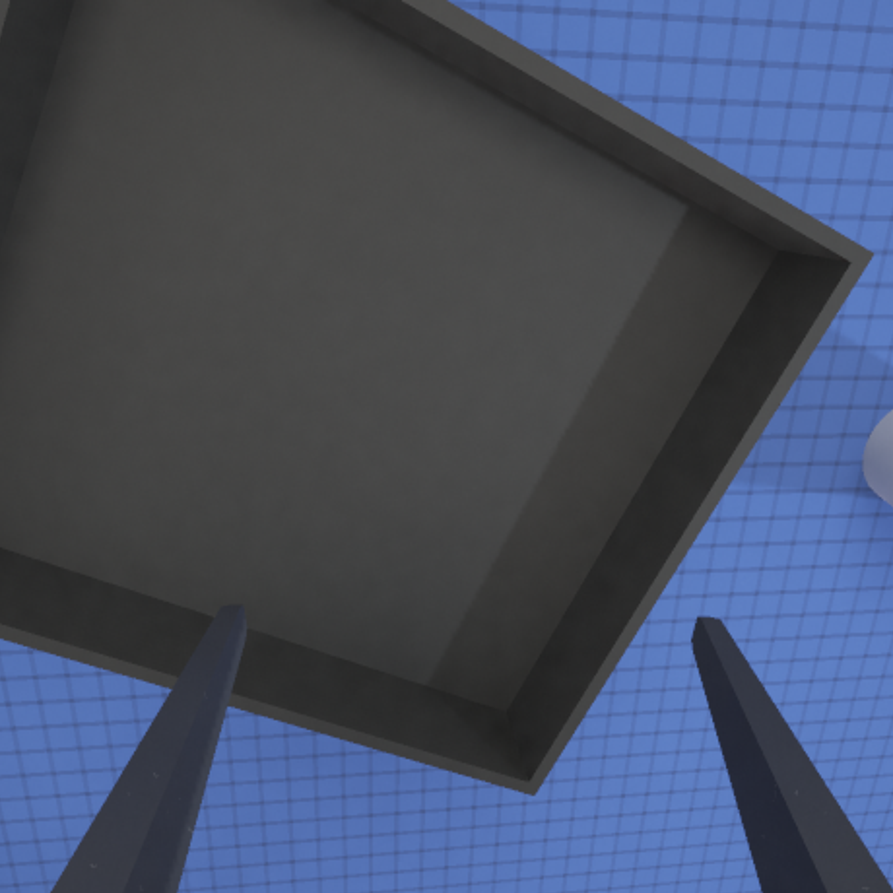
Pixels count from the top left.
Is the robot's tool lined up with the bin near x=325, y=363, allowing 30mm of error? Return a boolean.

False

Distance from the end of the fingers to point x=348, y=94, please.

220mm

Is the fingertip distance to point x=53, y=101 shorter than 200mm? Return a boolean.

False

Estimate how much forward motion is left before the fingertips draw level with the bin near x=325, y=363.

181mm

